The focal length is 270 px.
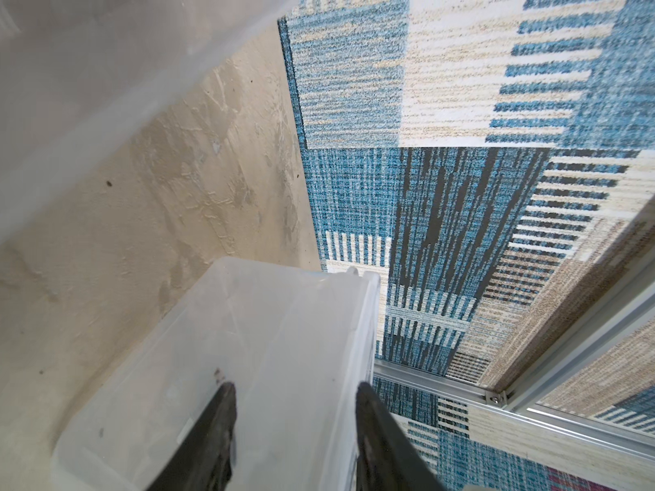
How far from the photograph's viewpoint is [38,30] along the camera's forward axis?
0.078 meters

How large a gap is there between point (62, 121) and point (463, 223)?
396 millimetres

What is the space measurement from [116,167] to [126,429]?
0.107 meters

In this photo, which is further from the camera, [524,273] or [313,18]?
[524,273]

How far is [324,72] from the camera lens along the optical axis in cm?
28.4

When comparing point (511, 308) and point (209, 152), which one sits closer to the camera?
point (209, 152)

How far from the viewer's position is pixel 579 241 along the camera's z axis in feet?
1.150

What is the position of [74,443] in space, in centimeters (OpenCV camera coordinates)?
(-10.2, 7.5, 10.2)

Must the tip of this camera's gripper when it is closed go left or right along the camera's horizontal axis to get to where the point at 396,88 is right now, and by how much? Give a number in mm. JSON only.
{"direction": "right", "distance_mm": 78}

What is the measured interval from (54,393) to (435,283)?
1.537 ft

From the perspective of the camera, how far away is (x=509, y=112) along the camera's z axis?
27.6cm

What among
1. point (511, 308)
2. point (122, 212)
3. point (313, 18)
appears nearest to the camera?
point (122, 212)

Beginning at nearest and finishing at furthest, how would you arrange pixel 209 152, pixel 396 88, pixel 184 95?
pixel 184 95 < pixel 209 152 < pixel 396 88

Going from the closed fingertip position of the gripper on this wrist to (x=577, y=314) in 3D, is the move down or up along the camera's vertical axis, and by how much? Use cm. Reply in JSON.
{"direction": "down", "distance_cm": 4.2}

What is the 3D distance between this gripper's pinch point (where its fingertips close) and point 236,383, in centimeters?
5.7

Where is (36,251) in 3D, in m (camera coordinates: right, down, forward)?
(-0.102, 0.002, 0.086)

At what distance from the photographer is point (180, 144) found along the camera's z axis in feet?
0.461

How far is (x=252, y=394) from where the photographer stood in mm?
133

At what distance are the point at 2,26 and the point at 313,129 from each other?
0.918 ft

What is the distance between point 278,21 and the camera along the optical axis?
0.252m

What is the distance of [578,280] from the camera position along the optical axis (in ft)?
1.272

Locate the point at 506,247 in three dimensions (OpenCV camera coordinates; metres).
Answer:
(0.230, 0.001, 0.385)

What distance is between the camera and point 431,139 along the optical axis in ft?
1.022

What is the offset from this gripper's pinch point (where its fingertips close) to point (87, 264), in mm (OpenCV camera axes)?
(-89, -40, 7)

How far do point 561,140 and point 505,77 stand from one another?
0.082 metres

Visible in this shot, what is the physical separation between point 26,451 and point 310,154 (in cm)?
33.2

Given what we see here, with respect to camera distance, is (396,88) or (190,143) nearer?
(190,143)
